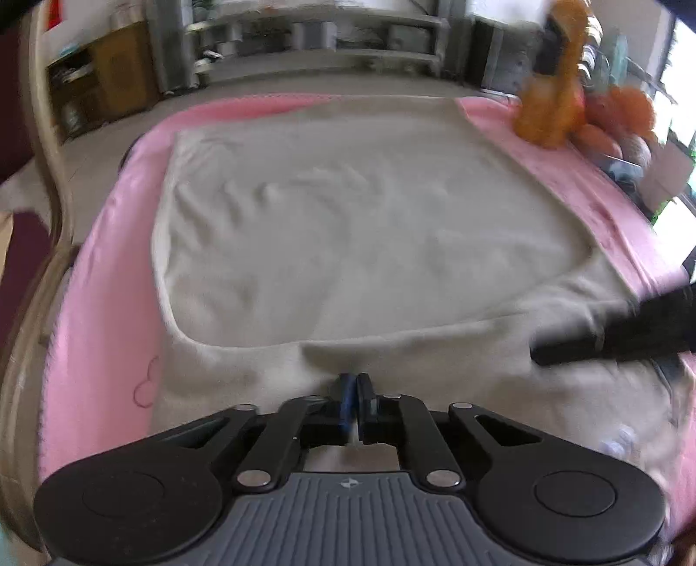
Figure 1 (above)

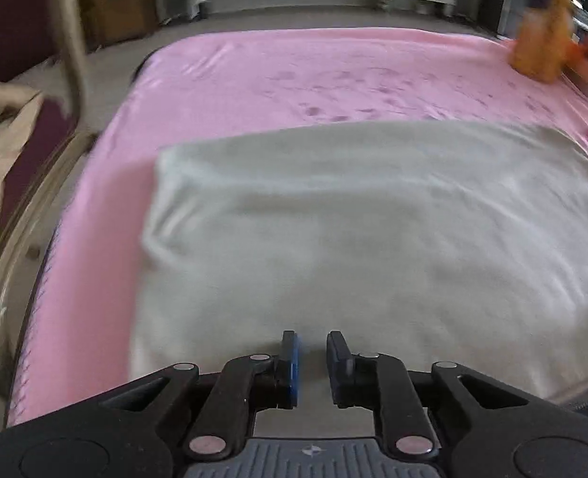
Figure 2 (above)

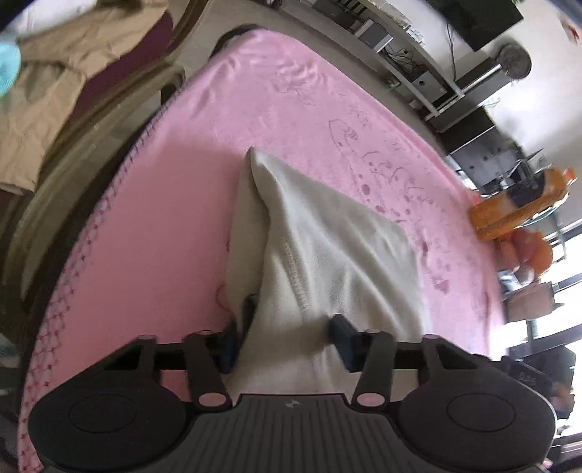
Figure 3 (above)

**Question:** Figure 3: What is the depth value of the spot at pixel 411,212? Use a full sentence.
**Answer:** The z-distance from the camera to the spot at pixel 411,212 is 34.4cm.

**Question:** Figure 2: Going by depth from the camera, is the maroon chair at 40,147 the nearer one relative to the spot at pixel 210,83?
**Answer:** Yep.

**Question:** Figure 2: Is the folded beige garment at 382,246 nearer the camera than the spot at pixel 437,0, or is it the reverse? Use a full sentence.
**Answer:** The folded beige garment at 382,246 and the spot at pixel 437,0 differ in depth, and the closer of them is the folded beige garment at 382,246.

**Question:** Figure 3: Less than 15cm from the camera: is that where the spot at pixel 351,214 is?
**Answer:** Nope.

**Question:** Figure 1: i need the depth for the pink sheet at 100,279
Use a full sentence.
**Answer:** From the lens, the pink sheet at 100,279 is about 20.0cm away.

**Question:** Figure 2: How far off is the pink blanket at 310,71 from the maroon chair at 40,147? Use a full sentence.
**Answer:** The maroon chair at 40,147 and the pink blanket at 310,71 are 30.8cm apart.

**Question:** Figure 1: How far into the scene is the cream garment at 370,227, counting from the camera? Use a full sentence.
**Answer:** The camera sees the cream garment at 370,227 at a depth of 24.5cm.

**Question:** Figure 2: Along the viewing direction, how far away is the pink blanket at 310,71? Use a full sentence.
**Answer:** In camera coordinates, the pink blanket at 310,71 has a depth of 38.5cm.

